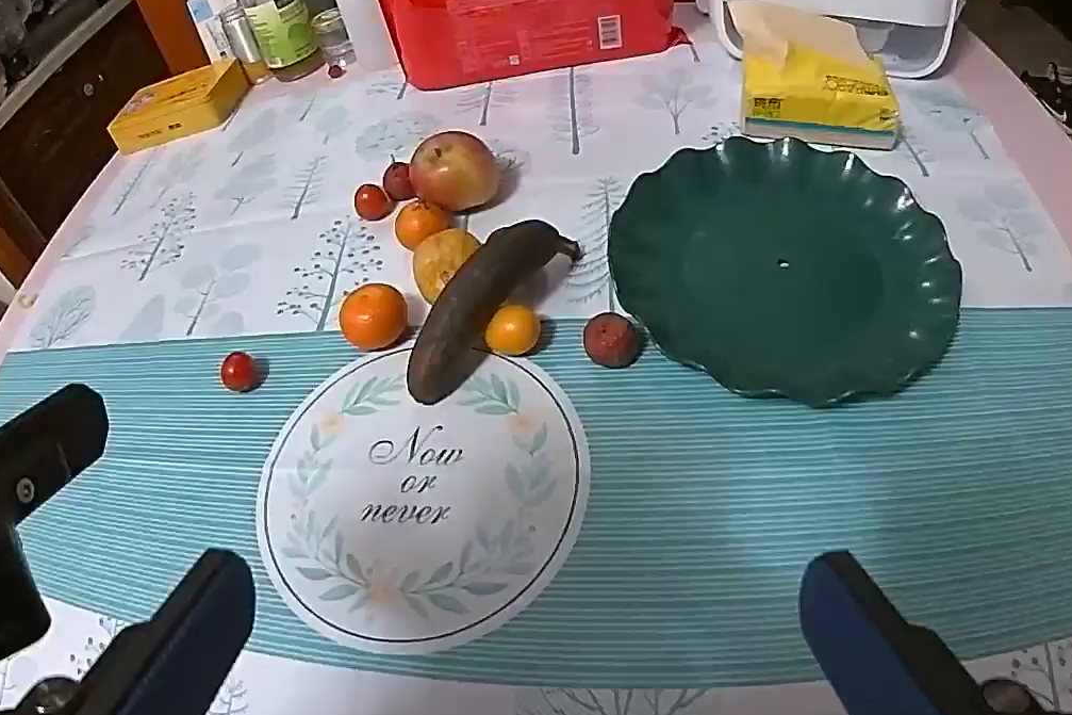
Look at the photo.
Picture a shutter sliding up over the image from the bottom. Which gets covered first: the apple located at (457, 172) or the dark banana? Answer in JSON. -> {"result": "the dark banana"}
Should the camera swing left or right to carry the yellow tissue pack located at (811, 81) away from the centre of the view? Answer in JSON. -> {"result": "left"}
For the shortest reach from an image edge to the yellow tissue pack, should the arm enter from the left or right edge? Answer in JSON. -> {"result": "right"}
